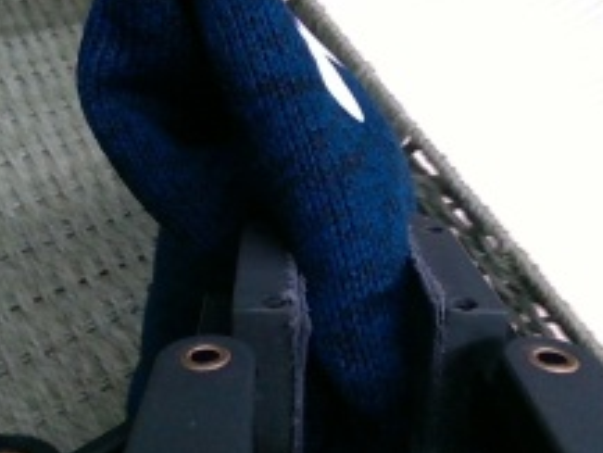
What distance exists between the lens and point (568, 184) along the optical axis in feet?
1.510

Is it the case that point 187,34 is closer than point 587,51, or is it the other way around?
point 187,34

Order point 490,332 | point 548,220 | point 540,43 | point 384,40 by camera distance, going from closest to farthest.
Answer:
1. point 490,332
2. point 548,220
3. point 384,40
4. point 540,43

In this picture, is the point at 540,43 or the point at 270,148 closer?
the point at 270,148

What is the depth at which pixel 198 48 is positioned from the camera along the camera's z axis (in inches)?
4.12

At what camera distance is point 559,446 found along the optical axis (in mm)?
58

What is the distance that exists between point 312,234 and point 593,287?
377 millimetres

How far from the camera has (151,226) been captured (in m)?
0.312

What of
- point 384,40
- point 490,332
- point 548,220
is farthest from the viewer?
point 384,40

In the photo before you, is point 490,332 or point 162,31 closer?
point 490,332

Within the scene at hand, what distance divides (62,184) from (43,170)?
1.2cm

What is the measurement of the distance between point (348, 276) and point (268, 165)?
0.069 feet

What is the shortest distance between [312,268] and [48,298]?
0.218 metres

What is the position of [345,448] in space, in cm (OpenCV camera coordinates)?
(0.7, 3.6, 9.7)

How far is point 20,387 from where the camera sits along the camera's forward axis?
0.249m

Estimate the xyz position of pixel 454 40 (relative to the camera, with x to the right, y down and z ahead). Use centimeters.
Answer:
(12.8, -15.6, 50.8)

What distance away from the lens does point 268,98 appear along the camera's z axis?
3.59 inches

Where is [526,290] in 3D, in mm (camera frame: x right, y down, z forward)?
(86, 24, 232)

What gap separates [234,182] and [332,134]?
3.0 cm

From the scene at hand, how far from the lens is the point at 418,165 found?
25.1 centimetres

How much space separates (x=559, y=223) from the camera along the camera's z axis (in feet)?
1.419

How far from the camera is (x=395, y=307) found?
0.303 feet
